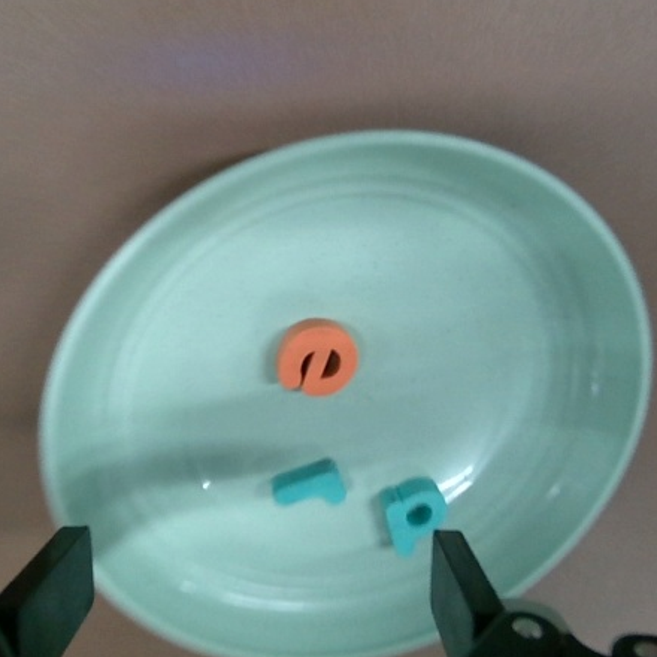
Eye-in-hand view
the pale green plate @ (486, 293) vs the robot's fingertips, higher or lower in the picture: higher
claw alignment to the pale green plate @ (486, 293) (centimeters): 7 right and 7 up
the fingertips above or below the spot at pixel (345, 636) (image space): above
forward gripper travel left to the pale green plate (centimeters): 4
